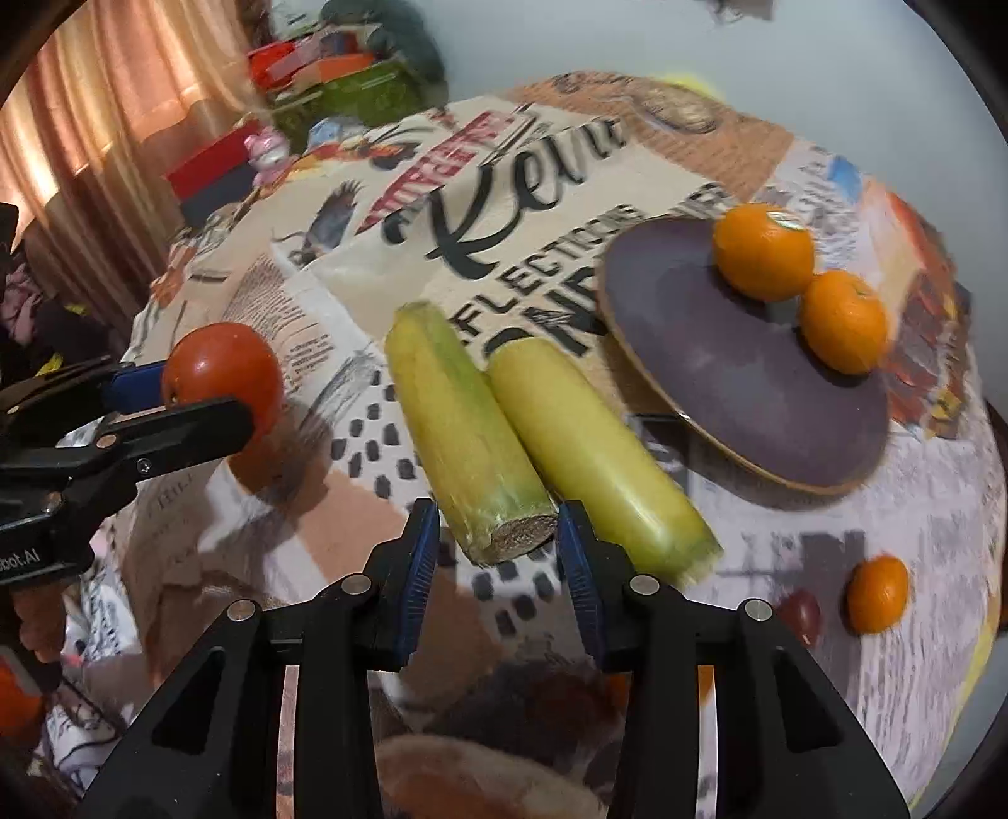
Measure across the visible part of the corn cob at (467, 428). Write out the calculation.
Real span ≈ 3.4 cm
Edges: (418, 457), (501, 410)
Apparent span = √((501 - 418)² + (457 - 410)²) = 95 px
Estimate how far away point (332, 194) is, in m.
0.258
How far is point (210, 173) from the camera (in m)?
0.608
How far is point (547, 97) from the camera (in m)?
0.345
